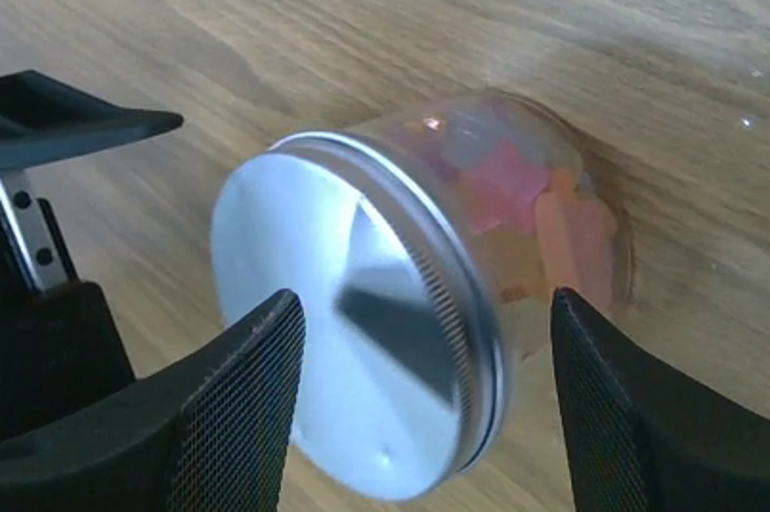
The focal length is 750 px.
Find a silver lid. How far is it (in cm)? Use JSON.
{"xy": [320, 218], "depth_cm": 15.0}
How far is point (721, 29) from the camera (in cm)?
15.5
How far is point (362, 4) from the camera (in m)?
0.220
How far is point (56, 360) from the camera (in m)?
0.243
